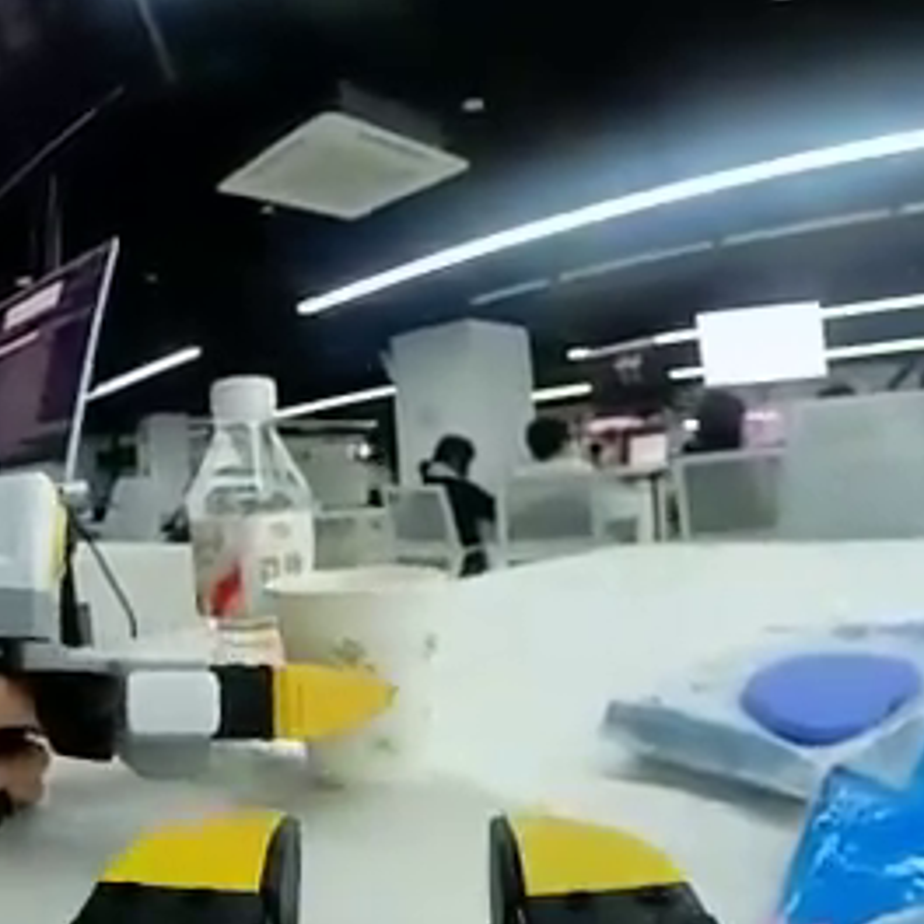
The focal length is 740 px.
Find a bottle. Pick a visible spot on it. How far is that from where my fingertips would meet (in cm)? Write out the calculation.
Where the fingertips would meet: pixel (450, 790), depth ≈ 12.8 cm
Bottle: pixel (250, 502), depth ≈ 33.4 cm
Forward = object depth - fingertip depth = 33.4 - 12.8 = 20.6 cm
Right of the fingertips ≈ -7.4 cm
Down from the fingertips ≈ -4.9 cm
Straight-line distance = √(forward² + right² + down²) = √(20.6² + (-7.4)² + (-4.9)²) = 22.4 cm
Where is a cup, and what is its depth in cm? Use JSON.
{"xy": [351, 617], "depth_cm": 26.9}
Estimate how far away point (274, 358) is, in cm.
540.0
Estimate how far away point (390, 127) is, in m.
3.185
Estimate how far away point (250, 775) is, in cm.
30.5
